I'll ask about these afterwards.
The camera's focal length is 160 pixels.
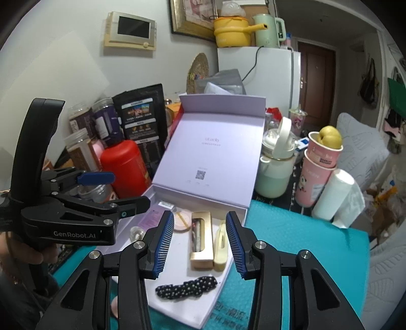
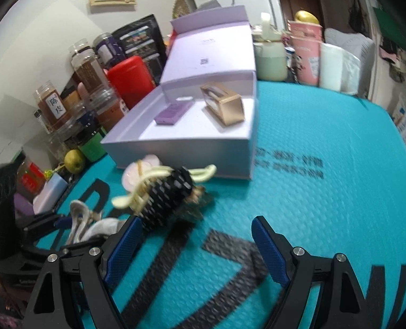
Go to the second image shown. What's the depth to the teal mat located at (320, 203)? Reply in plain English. It's about 13.6 centimetres away.
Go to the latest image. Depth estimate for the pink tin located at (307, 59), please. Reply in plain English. Somewhere near 27.8 centimetres.
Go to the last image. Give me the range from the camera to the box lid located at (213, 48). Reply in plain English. Estimated at 32.3 centimetres.
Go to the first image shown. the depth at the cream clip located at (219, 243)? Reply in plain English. Looks like 24.5 centimetres.
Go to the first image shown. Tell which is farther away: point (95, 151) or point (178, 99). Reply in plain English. Point (178, 99) is the more distant one.
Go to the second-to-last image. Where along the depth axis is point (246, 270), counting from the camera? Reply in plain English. Approximately 6.5 centimetres.
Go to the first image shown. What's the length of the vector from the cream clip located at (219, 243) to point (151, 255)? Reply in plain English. Somewhere around 19.8 centimetres.
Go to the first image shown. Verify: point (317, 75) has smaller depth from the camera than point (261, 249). no
